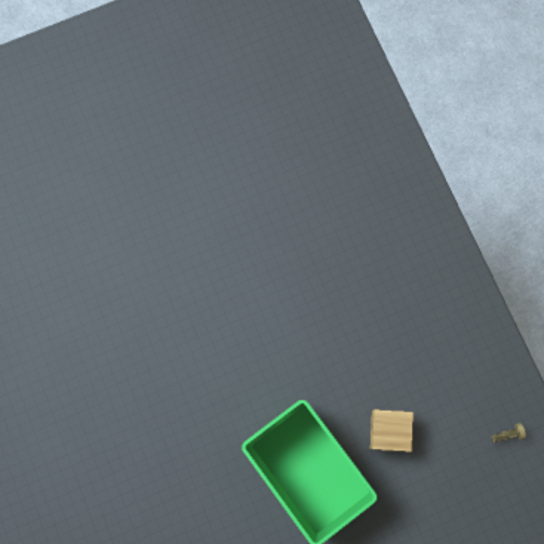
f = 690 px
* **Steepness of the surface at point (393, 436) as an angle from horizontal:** 0°
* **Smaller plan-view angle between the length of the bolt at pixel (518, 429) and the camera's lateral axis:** 15°
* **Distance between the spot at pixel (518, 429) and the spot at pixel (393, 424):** 12.0 centimetres
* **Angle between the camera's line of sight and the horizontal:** 76°
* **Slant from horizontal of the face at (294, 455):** 0°
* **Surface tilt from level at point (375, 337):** 0°
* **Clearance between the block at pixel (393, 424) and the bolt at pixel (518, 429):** 7.8 centimetres
